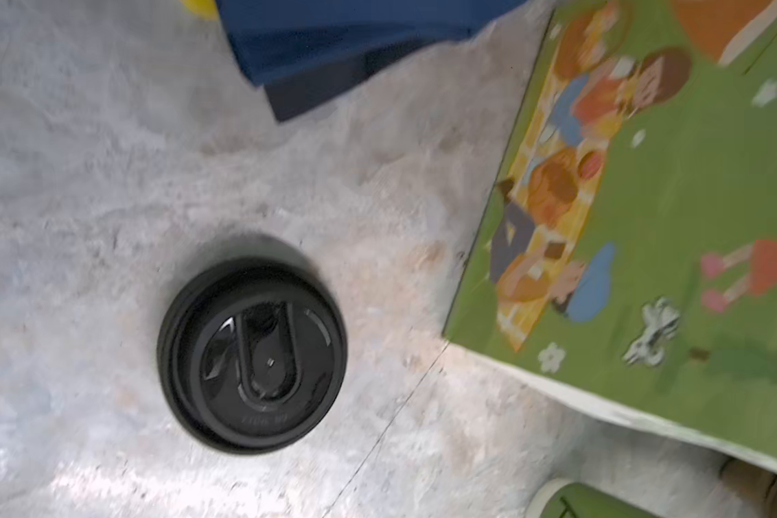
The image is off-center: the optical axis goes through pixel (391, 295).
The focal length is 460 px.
<question>How is the black round plastic sip lid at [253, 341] positioned relative to the camera? Give its x, y, z in cm, where the axes are x forward, y right, z up.</question>
<answer>(20.9, -5.9, -1.3)</answer>
